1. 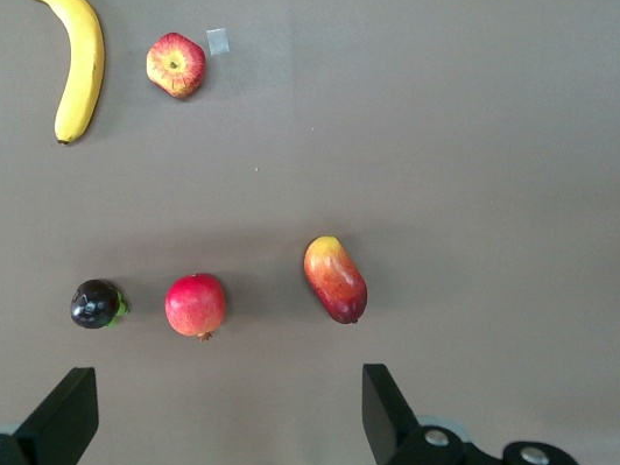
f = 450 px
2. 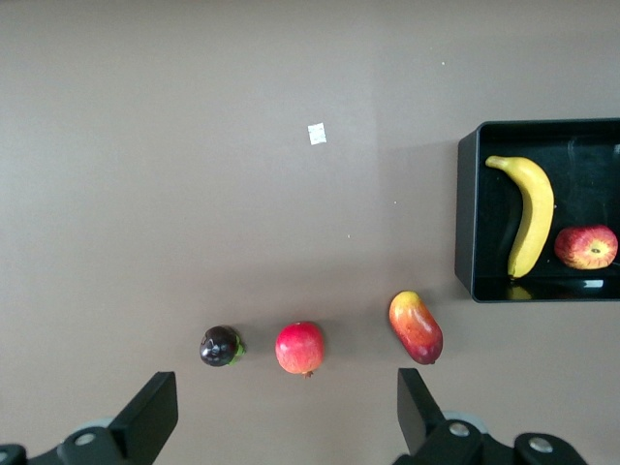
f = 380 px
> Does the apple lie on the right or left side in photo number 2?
Right
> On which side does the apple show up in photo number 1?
Left
